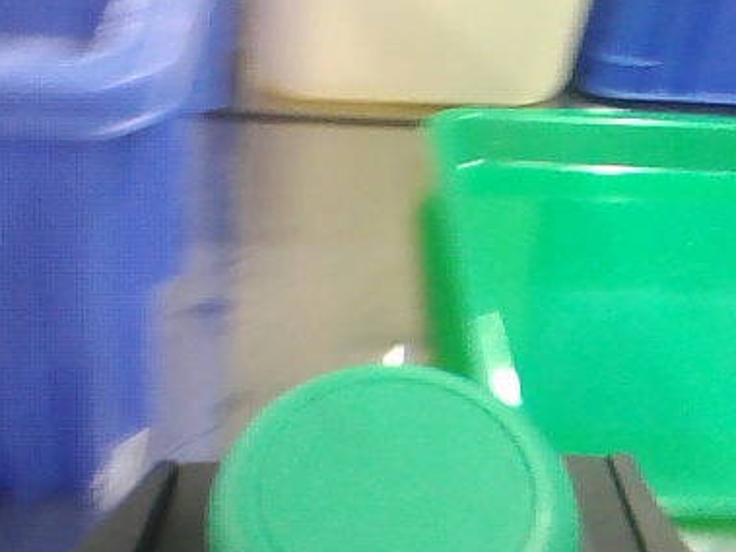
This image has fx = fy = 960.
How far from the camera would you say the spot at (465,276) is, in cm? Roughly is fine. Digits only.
44
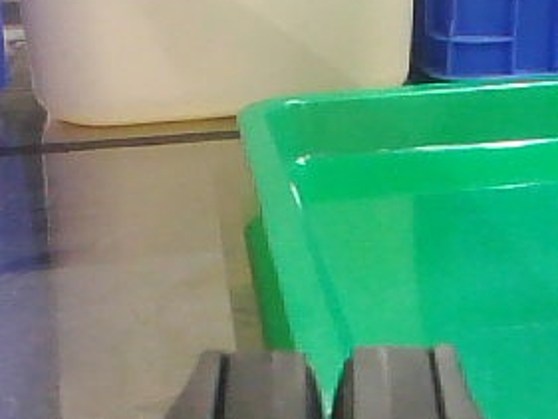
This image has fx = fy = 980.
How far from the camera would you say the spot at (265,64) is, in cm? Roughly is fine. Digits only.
55
